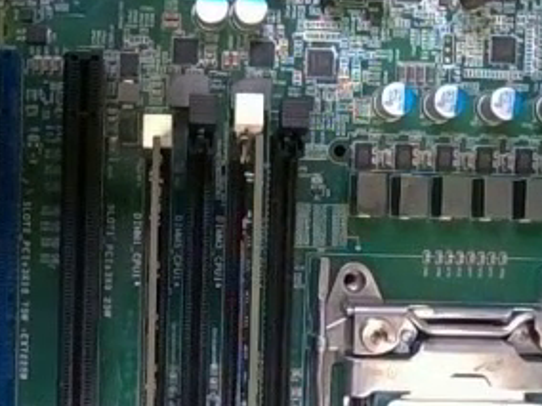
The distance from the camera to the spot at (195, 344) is 18 centimetres.
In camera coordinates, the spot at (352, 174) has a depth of 19 centimetres.
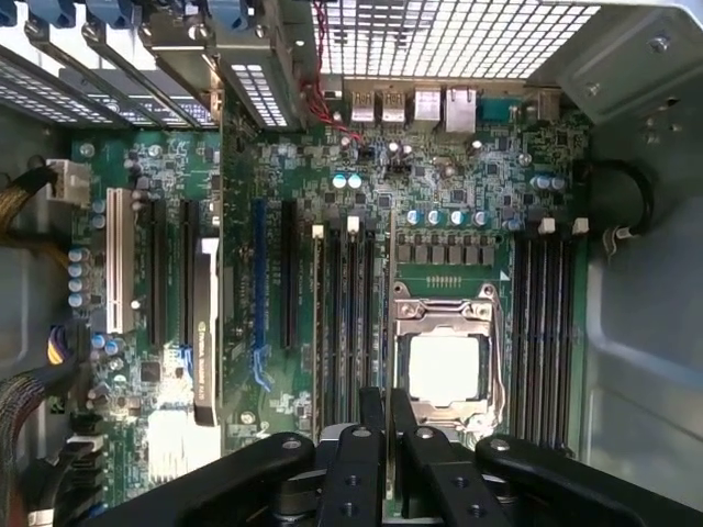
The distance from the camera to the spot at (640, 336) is 23 centimetres.
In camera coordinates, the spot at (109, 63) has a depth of 17 centimetres.
